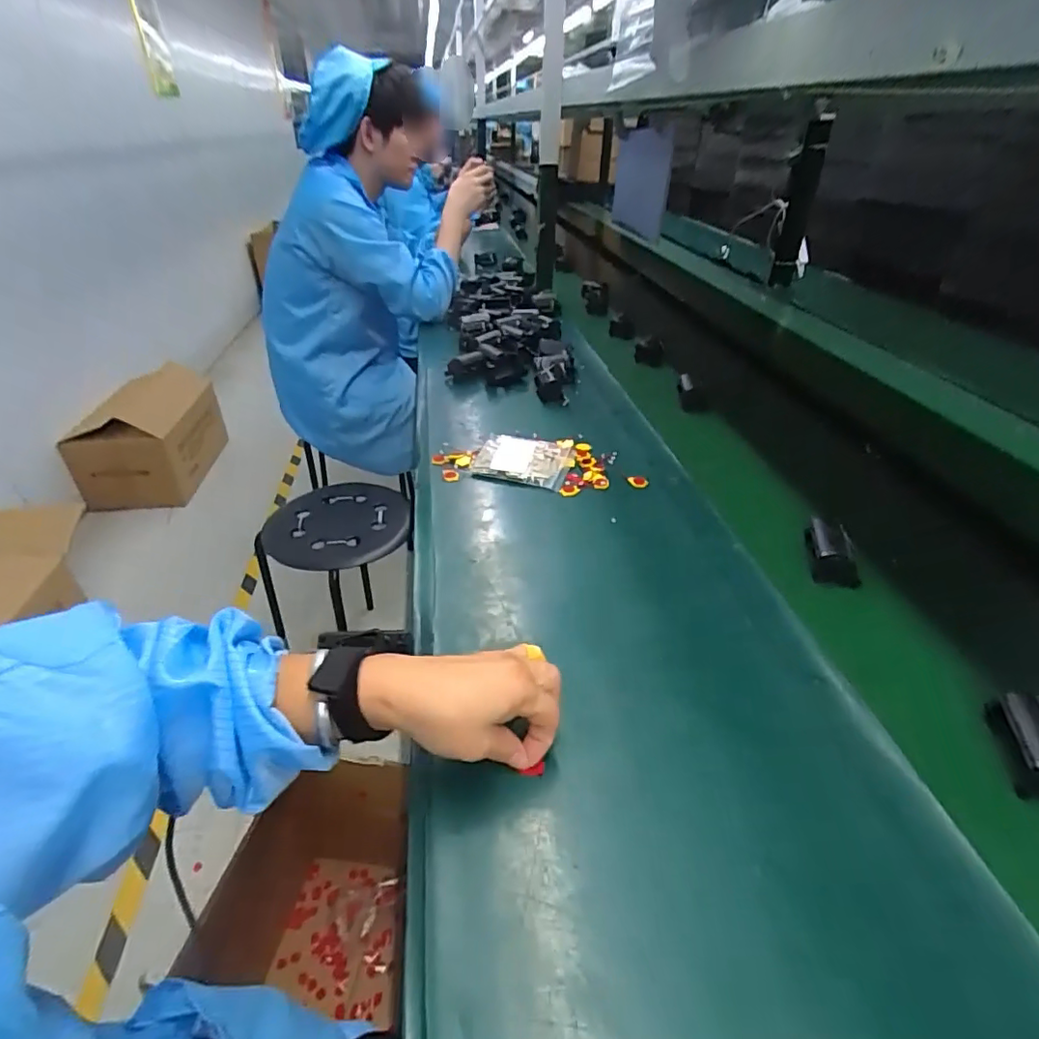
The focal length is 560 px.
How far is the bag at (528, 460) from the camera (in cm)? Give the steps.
Edges: (478, 449), (571, 466)
True size ≈ 13.0 cm
Size in pixels = √((571 − 478)² + (466 − 449)²) = 95 px
Depth = focal length × true size ÷ size in pixels = 560 × 13.0 ÷ 95 = 76.6 cm
